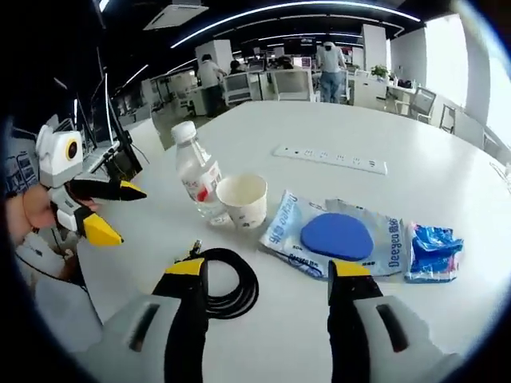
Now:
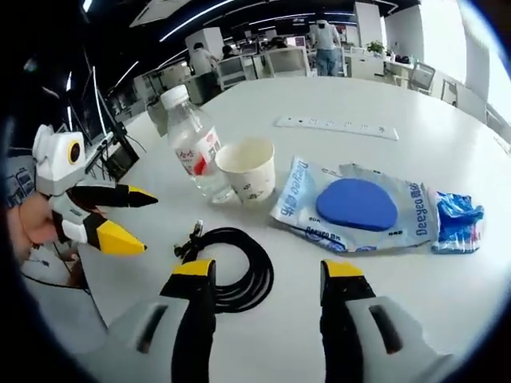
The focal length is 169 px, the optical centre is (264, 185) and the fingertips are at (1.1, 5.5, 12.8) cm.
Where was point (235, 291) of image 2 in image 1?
[225, 302]
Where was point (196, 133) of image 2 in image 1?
[200, 167]
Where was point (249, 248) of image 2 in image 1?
[240, 267]
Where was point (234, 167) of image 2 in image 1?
[232, 200]
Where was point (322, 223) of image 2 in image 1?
[303, 251]
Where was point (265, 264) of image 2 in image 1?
[252, 281]
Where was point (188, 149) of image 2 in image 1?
[193, 180]
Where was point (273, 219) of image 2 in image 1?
[262, 245]
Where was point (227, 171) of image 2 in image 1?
[227, 204]
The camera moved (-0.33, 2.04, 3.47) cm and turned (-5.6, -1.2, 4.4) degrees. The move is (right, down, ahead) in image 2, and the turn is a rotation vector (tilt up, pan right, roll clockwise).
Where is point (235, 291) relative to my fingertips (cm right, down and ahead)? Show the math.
Match in image 1: (225, 302)
Lens distortion: too large to triangulate
Depth ≈ 15.0 cm
Right of the camera ≈ -3.0 cm
Down from the camera ≈ 11.2 cm
From the fingertips = (right, down, depth) − fingertips = (-3.0, 11.2, 15.0) − (1.1, 5.5, 12.8) = (-4.1, 5.7, 2.2) cm
Between the fingers? no
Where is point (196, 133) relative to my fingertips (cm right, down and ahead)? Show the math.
Match in image 1: (200, 167)
Lens distortion: too large to triangulate
Depth ≈ 17.2 cm
Right of the camera ≈ -7.7 cm
Down from the camera ≈ -5.8 cm
From the fingertips = (right, down, depth) − fingertips = (-7.7, -5.8, 17.2) − (1.1, 5.5, 12.8) = (-8.8, -11.3, 4.4) cm
Between the fingers? no
